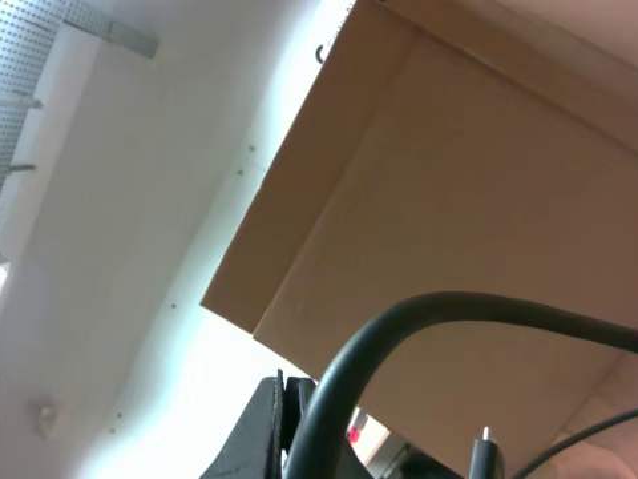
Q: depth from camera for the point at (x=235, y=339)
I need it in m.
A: Approximately 2.405 meters.
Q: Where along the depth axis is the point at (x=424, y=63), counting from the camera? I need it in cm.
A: Approximately 78.4 centimeters.
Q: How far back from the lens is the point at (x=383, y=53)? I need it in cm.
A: Approximately 79.2 centimeters.
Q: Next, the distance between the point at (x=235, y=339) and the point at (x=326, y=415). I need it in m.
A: Approximately 2.445 meters.
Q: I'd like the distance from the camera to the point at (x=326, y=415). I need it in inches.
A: Approximately 2.7 inches.
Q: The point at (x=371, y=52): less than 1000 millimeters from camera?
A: Yes.
